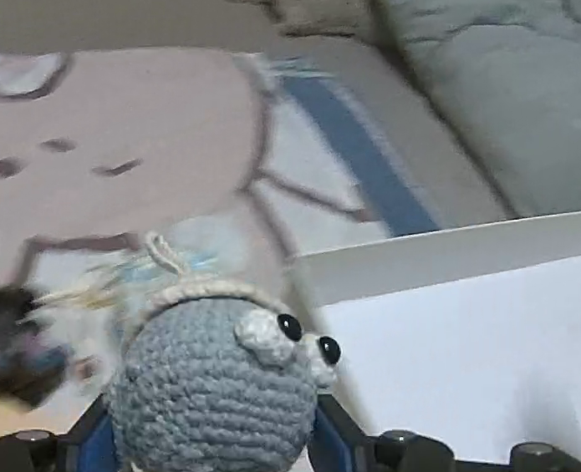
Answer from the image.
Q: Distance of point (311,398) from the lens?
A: About 13.3 centimetres
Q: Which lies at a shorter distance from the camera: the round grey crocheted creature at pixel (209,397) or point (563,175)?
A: The round grey crocheted creature at pixel (209,397)
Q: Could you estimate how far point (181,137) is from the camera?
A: About 49.2 centimetres
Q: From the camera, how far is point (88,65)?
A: About 53.1 centimetres
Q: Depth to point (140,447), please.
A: About 12.3 centimetres
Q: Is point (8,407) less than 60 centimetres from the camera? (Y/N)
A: Y
